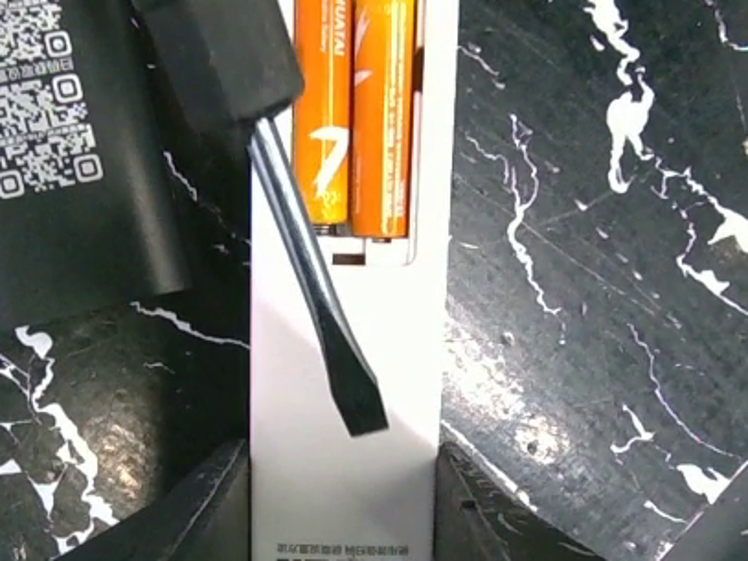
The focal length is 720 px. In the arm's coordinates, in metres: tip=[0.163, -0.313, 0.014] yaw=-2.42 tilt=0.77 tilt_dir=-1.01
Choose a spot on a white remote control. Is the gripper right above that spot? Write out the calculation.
White remote control: at (344, 471)
Spot straight below the gripper: (340, 460)
Error right in the picture ≈ -0.002 m
Error up in the picture ≈ 0.002 m
Picture right, in the arm's axes = (cos(yaw), sin(yaw)) = (cos(-2.42), sin(-2.42)) = (-0.751, -0.661)
Picture up, in the arm's axes = (-sin(yaw), cos(yaw)) = (0.661, -0.751)
Move = error right × picture right + error up × picture up = -0.002 × (-0.751, -0.661) + 0.002 × (0.661, -0.751) = (0.003, 0.000) m
Target = tip + move = (0.163, -0.313) + (0.003, 0.000) = (0.166, -0.313) m
Distance to move = √(0.003² + 0.000²) = 0.003 m
Lined up (within 0.02 m)? 0.003 < 0.02, so yes
